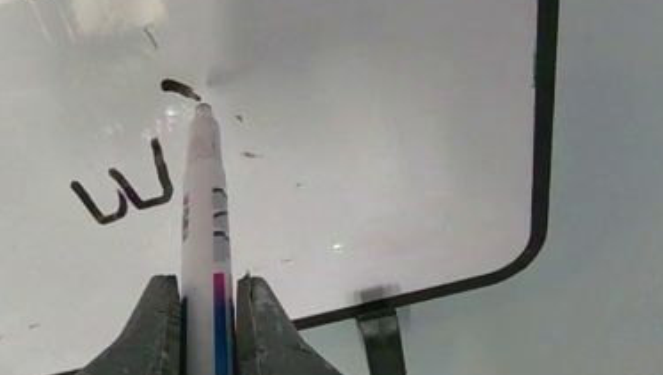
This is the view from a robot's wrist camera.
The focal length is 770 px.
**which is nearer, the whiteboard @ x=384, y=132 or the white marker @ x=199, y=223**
The white marker is closest.

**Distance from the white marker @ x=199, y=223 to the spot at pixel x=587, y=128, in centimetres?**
It comes to 20.5 centimetres.

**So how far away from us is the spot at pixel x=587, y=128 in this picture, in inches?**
It's 12.3 inches away.

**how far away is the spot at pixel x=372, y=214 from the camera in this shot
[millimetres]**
Approximately 252 millimetres.

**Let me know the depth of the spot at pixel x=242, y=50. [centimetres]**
It's about 20.6 centimetres away.

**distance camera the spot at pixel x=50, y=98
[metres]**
The depth is 0.202 metres.

